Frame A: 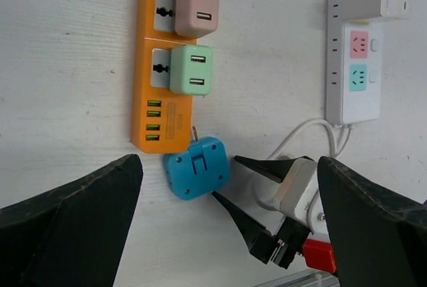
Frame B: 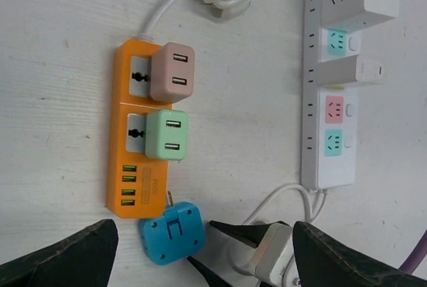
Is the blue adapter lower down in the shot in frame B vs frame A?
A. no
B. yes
B. yes
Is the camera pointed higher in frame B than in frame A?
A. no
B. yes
B. yes
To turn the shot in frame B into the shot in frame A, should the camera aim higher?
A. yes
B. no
B. no
